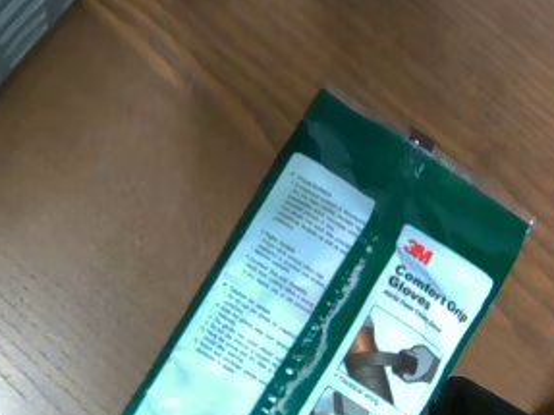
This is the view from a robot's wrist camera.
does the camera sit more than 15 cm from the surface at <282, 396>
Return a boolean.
True
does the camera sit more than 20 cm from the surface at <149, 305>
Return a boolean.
True
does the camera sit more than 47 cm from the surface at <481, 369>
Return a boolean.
False
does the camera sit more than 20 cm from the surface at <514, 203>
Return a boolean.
True
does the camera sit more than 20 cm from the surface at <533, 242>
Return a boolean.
True
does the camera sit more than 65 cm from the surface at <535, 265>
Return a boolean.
False
